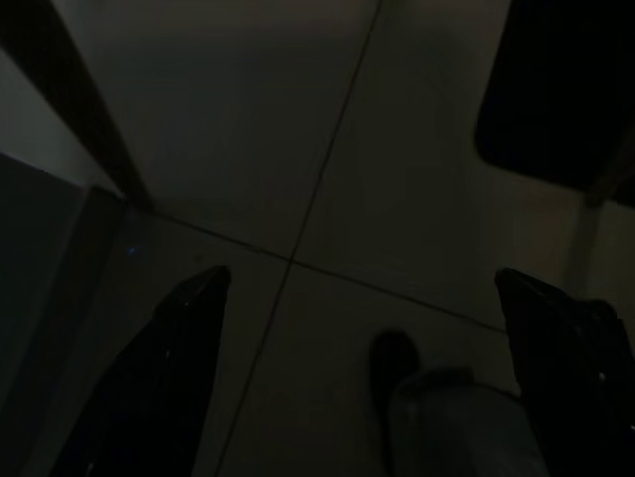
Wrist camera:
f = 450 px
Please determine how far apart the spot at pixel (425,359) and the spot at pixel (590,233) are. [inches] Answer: approx. 12.0 inches
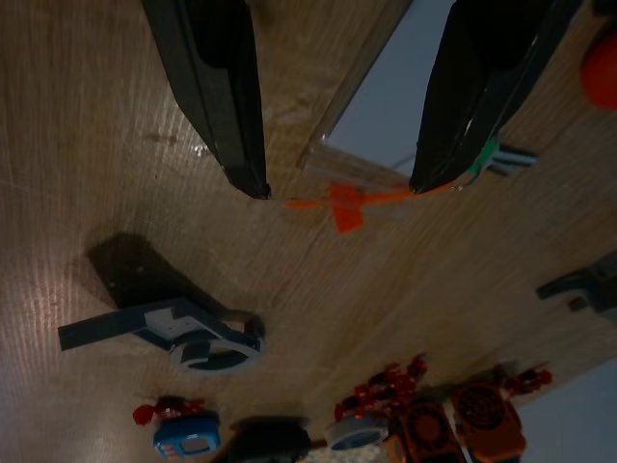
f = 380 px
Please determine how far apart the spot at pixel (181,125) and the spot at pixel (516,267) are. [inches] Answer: approx. 10.2 inches
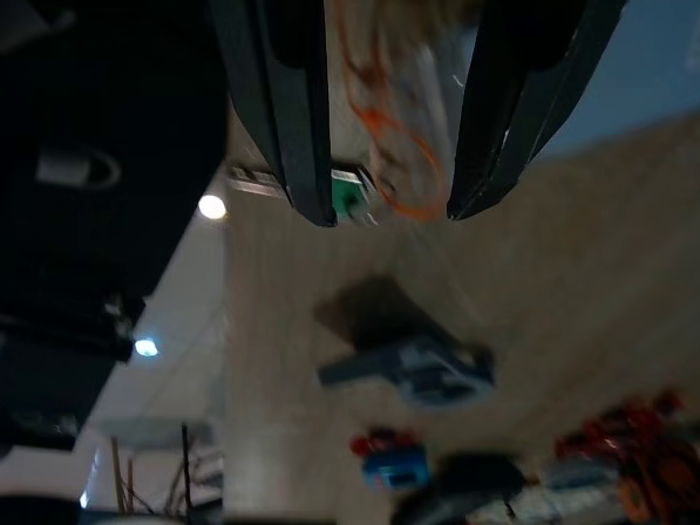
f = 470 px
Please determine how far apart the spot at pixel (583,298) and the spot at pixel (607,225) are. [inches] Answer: approx. 2.4 inches
